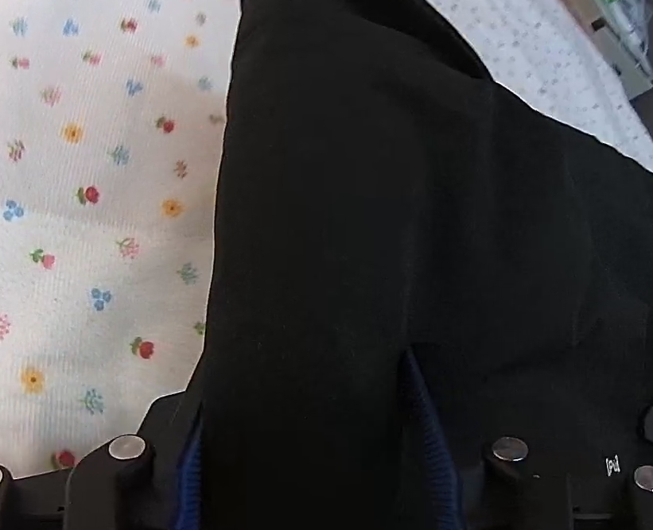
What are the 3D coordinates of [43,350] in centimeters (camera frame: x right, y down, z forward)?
(-9.0, 2.9, 13.7)

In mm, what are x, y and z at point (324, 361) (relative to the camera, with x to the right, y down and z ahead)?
(0, 21, 106)

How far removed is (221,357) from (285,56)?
8.9cm

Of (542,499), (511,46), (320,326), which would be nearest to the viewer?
(542,499)

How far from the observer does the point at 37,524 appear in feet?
0.214

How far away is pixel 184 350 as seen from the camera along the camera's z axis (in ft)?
0.550

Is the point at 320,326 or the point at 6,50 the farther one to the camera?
the point at 6,50

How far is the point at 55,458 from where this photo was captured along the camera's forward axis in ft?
0.418

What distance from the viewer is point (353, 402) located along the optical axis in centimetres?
10.7

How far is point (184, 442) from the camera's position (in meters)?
0.086

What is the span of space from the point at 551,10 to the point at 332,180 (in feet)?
2.169

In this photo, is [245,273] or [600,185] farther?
[600,185]

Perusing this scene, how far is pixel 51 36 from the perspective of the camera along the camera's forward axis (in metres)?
0.168

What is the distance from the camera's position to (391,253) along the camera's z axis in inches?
5.09

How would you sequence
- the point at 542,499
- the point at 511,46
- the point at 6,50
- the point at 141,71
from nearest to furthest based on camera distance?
the point at 542,499
the point at 6,50
the point at 141,71
the point at 511,46

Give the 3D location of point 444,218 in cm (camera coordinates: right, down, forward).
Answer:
(4.0, -1.5, 16.2)

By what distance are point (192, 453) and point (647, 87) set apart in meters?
1.824

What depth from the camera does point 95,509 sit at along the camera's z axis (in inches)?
2.50

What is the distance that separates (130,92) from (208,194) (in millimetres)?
56

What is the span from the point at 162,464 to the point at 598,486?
0.078 metres

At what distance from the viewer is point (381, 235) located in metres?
0.128

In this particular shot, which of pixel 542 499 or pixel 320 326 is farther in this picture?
pixel 320 326

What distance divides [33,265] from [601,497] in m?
0.168
